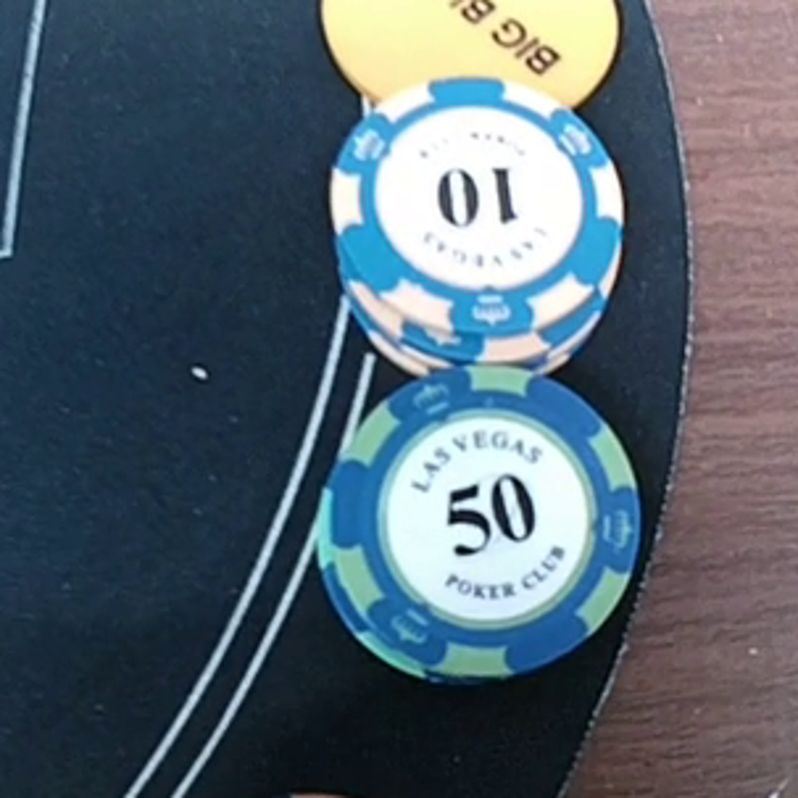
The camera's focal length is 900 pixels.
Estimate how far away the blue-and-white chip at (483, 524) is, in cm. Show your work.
Actual size: about 4.1 cm
Endpoints: (319, 524), (641, 524)
Size in pixels = 641 - 319 = 322 px
Depth = focal length * actual size / size in pixels = 900 * 4.1 / 322 = 11.5 cm
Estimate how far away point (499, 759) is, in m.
0.112
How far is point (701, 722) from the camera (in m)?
0.113
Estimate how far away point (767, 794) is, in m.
0.110
